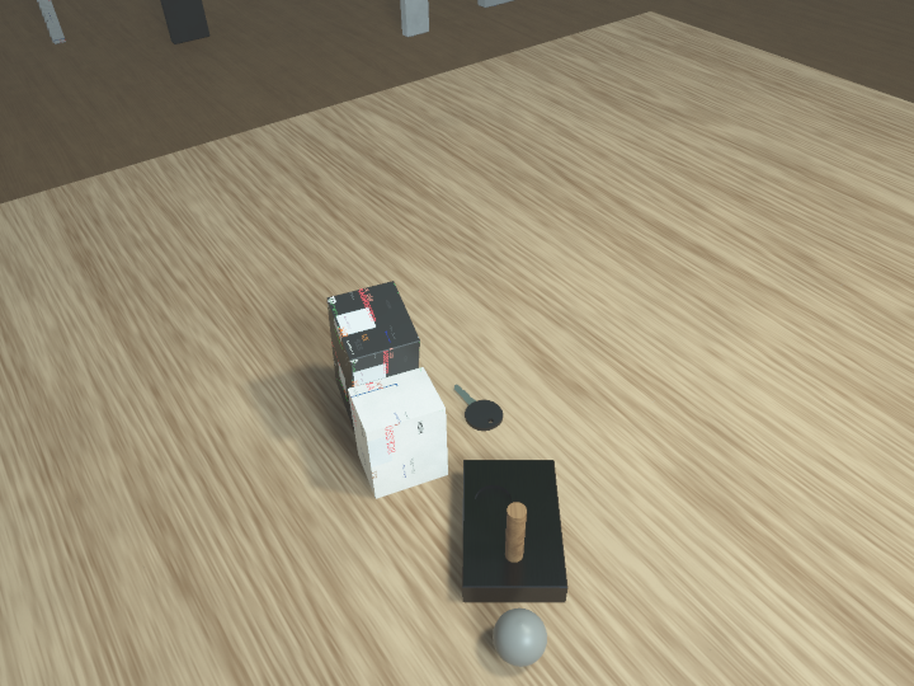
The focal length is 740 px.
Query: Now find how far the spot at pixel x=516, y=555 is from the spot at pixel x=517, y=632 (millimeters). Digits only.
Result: 46
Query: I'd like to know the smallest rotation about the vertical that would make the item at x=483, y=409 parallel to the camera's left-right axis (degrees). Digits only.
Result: 35
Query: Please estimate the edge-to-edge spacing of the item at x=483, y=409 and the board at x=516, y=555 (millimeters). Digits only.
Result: 38
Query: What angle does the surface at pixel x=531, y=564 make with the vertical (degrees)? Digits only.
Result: 90
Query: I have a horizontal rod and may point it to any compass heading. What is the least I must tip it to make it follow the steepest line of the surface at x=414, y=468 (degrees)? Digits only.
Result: 90
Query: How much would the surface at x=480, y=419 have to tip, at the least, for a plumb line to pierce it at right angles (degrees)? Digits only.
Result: 1
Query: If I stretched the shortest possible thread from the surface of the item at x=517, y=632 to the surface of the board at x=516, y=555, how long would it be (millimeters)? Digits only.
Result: 13
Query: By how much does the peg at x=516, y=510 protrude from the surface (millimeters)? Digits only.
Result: 41
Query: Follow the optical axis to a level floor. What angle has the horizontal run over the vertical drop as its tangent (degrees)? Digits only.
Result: 48
